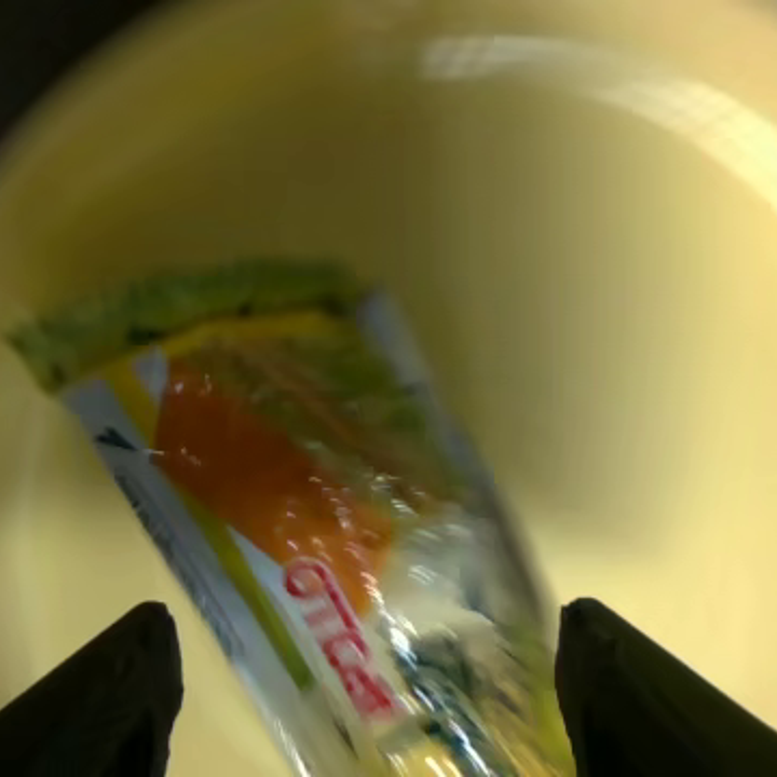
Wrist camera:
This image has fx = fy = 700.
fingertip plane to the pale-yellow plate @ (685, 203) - 3.7 cm.
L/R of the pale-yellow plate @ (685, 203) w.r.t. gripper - Right.
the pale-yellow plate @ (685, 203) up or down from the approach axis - Up.
